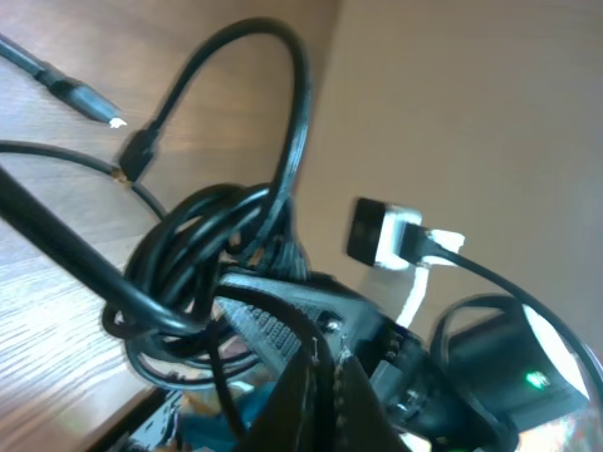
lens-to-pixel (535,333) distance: 8.9 inches
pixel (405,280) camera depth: 9.8 inches
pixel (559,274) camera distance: 30.9 inches
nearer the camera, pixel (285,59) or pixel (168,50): Pixel (168,50)
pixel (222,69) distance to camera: 19.1 inches
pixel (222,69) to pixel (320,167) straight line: 16.7 inches
